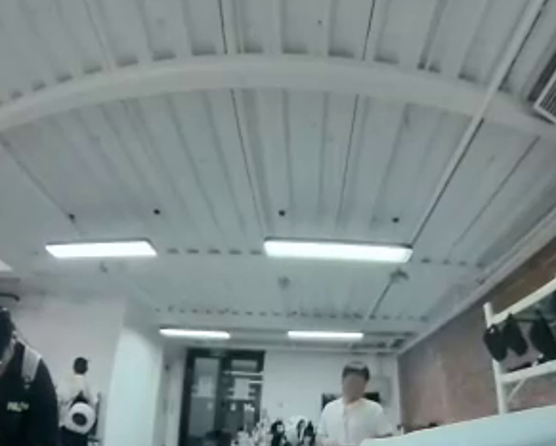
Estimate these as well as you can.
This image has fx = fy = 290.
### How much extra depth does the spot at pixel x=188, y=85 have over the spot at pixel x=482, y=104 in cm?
27

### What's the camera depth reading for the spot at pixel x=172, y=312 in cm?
501

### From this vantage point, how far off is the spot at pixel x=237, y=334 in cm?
490

